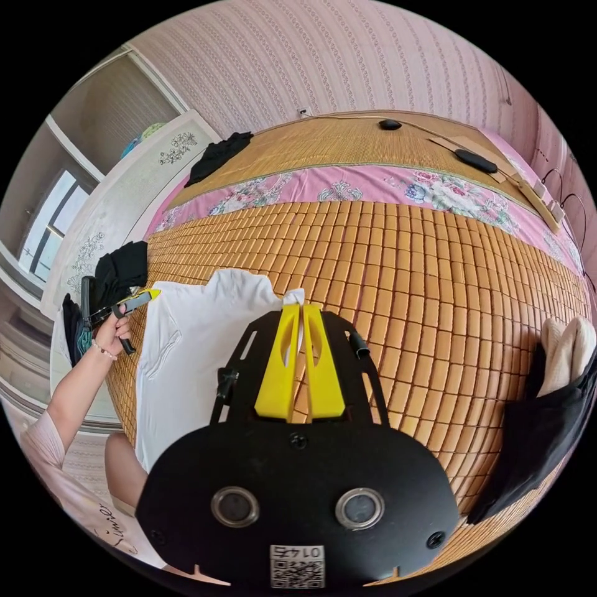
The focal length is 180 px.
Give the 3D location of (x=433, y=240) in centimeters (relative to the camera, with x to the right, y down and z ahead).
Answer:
(24.4, -11.3, 24.4)

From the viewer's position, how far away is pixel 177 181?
35.95 inches

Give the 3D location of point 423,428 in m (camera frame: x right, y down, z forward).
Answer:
(0.169, 0.165, 0.161)

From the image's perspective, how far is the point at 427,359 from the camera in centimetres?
19.3

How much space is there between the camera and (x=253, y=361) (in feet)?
0.25

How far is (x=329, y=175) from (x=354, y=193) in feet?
0.40

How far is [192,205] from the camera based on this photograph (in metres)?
0.68

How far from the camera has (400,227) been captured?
275 millimetres

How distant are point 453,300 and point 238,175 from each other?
0.86 meters

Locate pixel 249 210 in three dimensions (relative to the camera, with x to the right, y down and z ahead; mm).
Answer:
(-136, -270, 454)

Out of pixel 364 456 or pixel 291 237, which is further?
pixel 291 237

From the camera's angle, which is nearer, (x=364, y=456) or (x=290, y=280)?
(x=364, y=456)

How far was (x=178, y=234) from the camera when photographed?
59.6 centimetres

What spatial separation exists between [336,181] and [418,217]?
23.4cm

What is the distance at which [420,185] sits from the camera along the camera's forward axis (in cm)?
29.7

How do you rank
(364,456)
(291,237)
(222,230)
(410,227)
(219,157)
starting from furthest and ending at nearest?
1. (219,157)
2. (222,230)
3. (291,237)
4. (410,227)
5. (364,456)

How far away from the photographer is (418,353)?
201 mm

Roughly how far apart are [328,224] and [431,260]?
0.21 m

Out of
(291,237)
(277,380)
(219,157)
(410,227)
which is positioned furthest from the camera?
(219,157)

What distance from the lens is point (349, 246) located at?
29.7cm

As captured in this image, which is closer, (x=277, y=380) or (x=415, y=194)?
(x=277, y=380)

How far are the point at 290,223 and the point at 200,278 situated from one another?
268 millimetres

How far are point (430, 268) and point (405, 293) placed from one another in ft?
0.22
